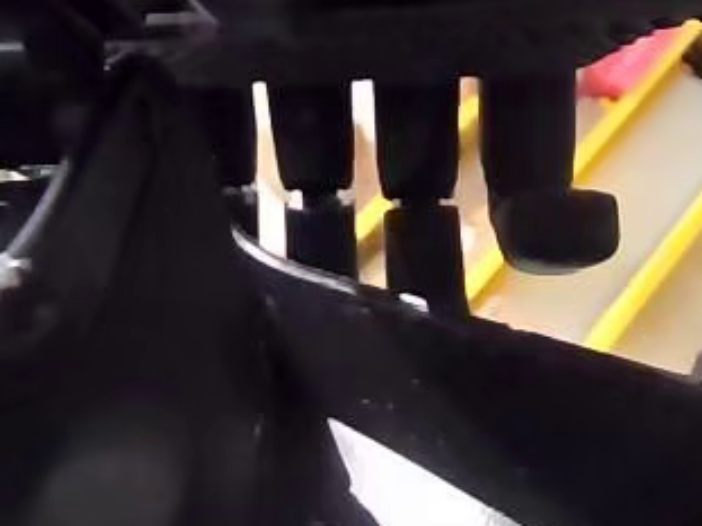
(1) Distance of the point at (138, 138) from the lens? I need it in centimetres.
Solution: 6.1 centimetres.
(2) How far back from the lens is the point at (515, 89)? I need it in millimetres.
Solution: 109 millimetres.
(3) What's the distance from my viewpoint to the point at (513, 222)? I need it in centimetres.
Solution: 12.6 centimetres.
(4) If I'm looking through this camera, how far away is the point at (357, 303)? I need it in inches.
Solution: 3.2 inches.
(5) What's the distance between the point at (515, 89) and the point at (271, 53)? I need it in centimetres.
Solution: 4.7 centimetres.
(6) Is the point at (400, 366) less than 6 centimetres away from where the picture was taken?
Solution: No.
